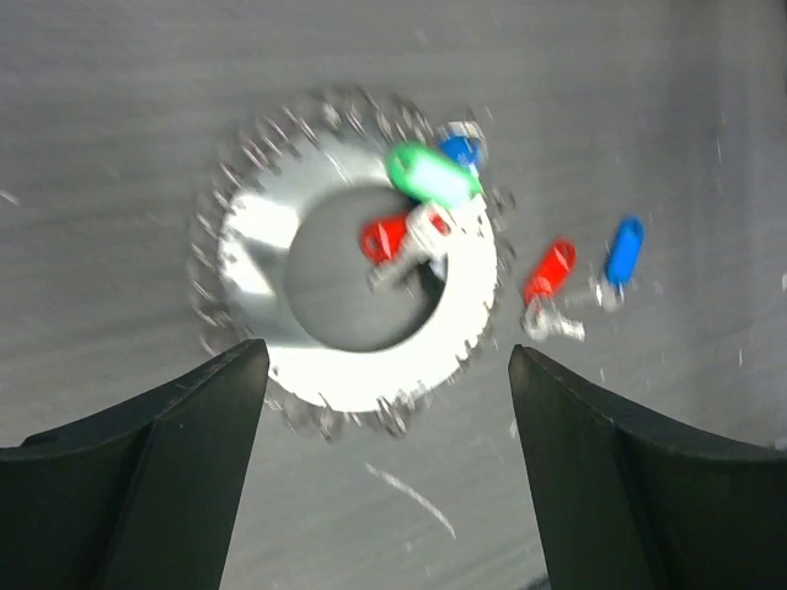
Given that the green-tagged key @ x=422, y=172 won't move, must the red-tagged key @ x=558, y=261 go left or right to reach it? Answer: left
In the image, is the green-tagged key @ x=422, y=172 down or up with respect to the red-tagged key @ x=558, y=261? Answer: up
